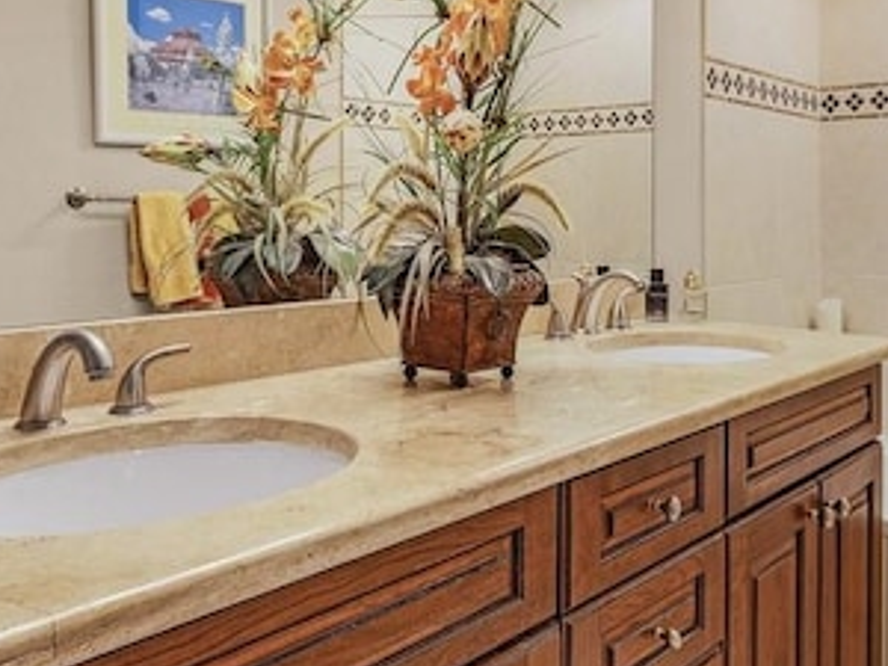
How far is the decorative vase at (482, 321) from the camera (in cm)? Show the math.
Opposite edges: (406, 383), (541, 275)
Actual size ≈ 24.9 cm
Size in pixels = √((541 - 406)² + (383 - 275)²) = 173 px
Focal length ≈ 940 px
Distance = focal length × actual size / size in pixels = 940 × 24.9 / 173 = 135.3 cm
